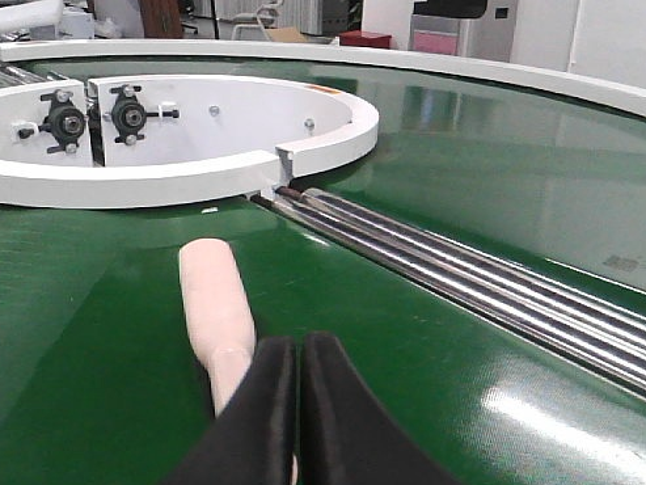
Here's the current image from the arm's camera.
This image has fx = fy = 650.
<question>Distance from pixel <156, 207> to pixel <579, 303>? Use cm. No need to be exact.</question>
<answer>approximately 41cm</answer>
<question>What distance is pixel <440, 388> from the camera at? Use cm. No need to be exact.</question>
<answer>approximately 41cm</answer>
<question>Relative to pixel <644, 448>, how far back does pixel <156, 207> sit? Use cm. No need to be exact.</question>
<answer>approximately 30cm</answer>
